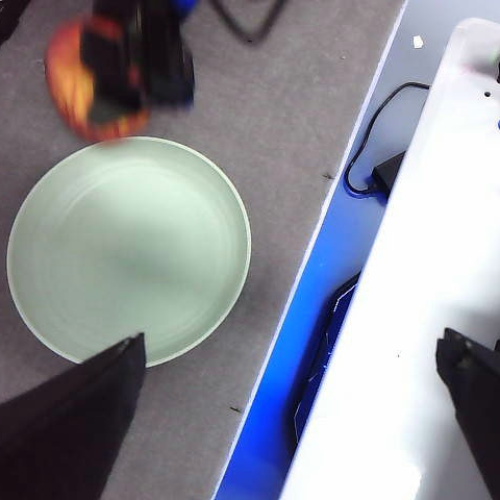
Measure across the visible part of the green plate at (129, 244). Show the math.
Physical span ≈ 19.9 cm
Opposite edges: (9, 245), (249, 255)
Span in the image = √((249 - 9)² + (255 - 245)²) = 240 px
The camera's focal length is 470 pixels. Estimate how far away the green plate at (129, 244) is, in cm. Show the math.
Distance from the camera = focal length · physical span / span in the image = 470 · 19.9 / 240 = 39.0 cm
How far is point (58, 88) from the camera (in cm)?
35.2
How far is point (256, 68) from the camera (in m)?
0.469
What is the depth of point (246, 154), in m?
0.446
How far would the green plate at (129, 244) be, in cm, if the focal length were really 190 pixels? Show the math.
Distance from the camera = focal length · physical span / span in the image = 190 · 19.9 / 240 = 15.8 cm
